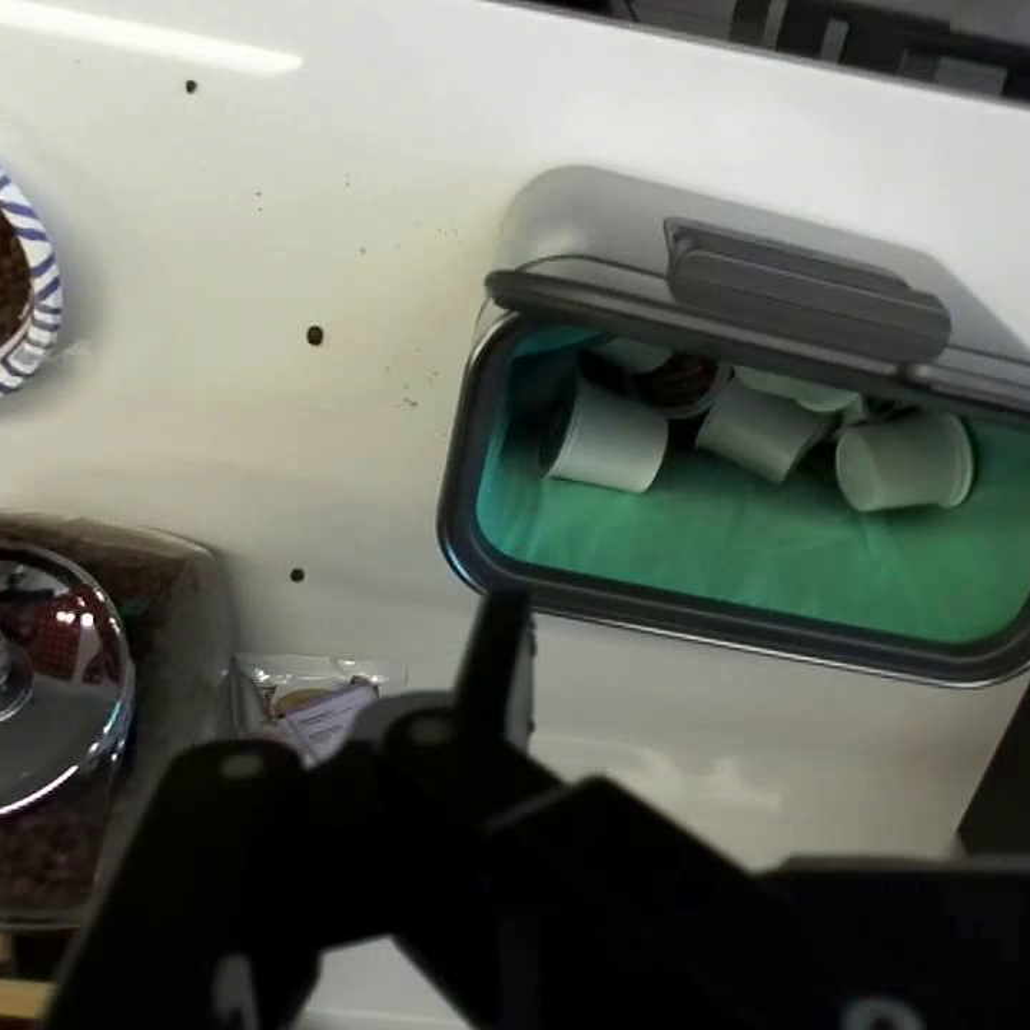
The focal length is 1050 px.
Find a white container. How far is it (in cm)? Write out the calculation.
Location: (904, 462)
Endpoints: (834, 464), (973, 458)
Size in the image = √((973 - 834)² + (464 - 458)²) = 139 px
Physical size ≈ 6.1 cm
Depth = focal length × physical size / size in the image = 1050 × 6.1 / 139 = 46.1 cm
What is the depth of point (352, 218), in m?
0.530
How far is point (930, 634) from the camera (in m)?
0.428
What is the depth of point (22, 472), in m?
0.596
